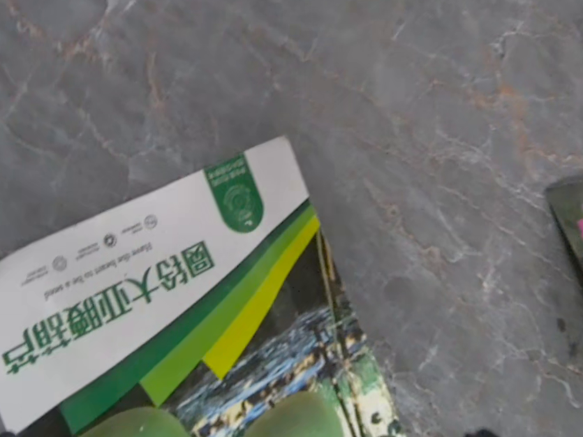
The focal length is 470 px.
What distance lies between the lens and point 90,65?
0.491 ft

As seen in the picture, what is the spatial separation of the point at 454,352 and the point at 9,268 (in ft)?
0.54

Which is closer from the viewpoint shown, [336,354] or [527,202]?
[336,354]

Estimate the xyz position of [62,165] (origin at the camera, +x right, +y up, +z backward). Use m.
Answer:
(-0.075, 0.016, -0.144)

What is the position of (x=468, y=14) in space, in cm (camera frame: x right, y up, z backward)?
(8.0, 8.9, -22.0)

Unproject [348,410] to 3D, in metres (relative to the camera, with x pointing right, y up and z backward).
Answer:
(0.019, -0.063, -0.175)

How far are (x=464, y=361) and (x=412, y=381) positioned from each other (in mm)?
25

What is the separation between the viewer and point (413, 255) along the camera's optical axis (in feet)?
0.64

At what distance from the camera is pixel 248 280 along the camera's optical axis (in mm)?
162

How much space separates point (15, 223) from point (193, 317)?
6.3 centimetres

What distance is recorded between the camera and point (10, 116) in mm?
139

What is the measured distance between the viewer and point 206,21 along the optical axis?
0.17 m

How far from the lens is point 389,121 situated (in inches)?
7.77

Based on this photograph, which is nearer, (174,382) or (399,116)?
(174,382)

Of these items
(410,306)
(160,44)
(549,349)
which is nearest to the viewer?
(160,44)

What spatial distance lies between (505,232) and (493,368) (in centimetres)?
5.4

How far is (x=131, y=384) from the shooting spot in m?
0.14

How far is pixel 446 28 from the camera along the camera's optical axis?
21.4cm

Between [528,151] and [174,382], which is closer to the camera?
[174,382]

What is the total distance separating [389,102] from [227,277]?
0.10m

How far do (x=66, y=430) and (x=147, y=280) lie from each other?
4.6 centimetres

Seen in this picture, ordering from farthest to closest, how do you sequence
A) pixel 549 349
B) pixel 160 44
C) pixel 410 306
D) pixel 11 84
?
pixel 549 349, pixel 410 306, pixel 160 44, pixel 11 84

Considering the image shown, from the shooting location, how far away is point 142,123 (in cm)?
15.5
